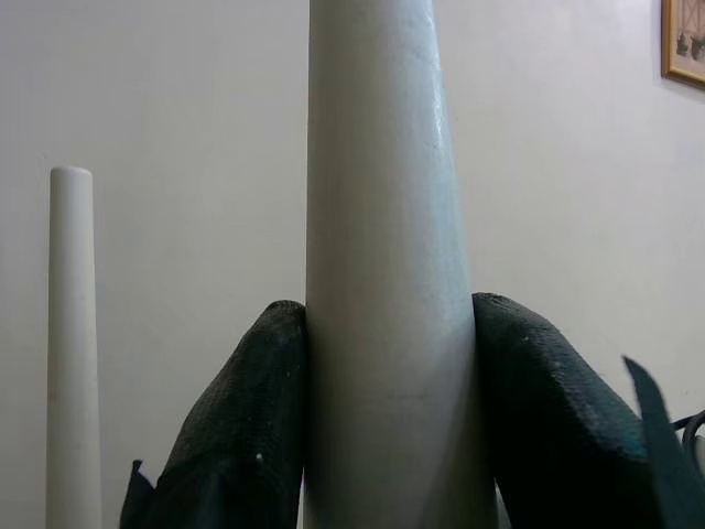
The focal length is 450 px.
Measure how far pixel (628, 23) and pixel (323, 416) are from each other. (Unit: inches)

39.9 inches

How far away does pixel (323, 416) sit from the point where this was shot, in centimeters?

8.0 centimeters

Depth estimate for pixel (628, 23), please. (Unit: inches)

32.5 inches

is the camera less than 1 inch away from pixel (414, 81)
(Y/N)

N

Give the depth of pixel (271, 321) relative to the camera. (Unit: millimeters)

84 millimeters

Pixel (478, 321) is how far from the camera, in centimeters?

8.4 centimeters

